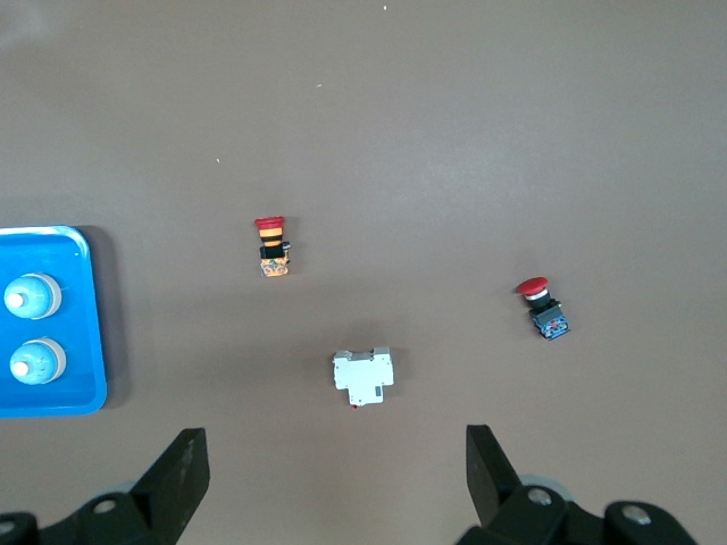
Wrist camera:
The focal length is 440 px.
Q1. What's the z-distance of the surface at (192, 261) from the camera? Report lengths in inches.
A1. 23.9 inches

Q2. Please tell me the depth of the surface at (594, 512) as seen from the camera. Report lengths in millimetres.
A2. 627 millimetres

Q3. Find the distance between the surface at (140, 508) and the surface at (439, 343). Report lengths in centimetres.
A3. 52.5 centimetres

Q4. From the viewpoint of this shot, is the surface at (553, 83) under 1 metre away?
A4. Yes

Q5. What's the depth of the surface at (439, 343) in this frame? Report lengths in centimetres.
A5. 60.8 centimetres

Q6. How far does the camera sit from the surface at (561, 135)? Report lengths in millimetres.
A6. 568 millimetres

